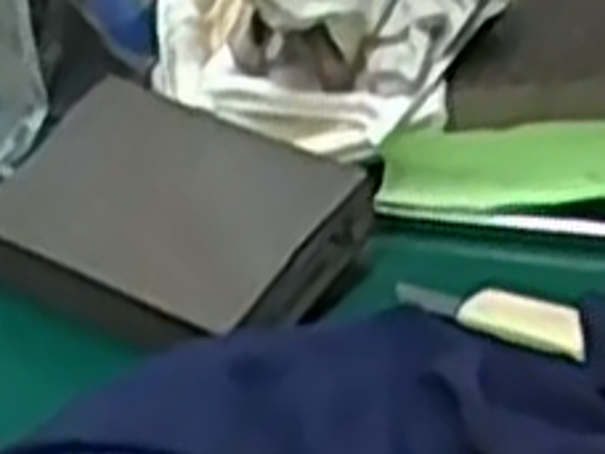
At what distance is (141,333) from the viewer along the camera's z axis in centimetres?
52.9

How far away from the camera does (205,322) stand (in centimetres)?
50.3

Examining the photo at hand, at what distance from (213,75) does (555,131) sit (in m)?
0.11

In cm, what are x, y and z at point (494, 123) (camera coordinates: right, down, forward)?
(6.1, -3.3, 58.4)

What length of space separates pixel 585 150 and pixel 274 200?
0.379 feet

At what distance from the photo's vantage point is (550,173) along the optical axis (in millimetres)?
586

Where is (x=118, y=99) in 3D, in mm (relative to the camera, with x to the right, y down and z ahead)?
(-57, -39, 573)

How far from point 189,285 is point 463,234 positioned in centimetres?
10.1

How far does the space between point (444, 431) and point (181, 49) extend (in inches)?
8.13

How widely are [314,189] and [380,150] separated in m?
0.06

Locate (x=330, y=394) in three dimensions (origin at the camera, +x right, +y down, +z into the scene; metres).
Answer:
(0.007, 0.041, 0.458)

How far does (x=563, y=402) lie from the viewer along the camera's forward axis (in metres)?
0.46

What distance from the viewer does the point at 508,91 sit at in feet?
1.94

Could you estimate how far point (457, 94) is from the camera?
586 mm

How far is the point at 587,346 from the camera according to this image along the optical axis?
1.688ft

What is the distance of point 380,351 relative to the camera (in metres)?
0.47

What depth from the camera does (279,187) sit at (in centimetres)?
53.0
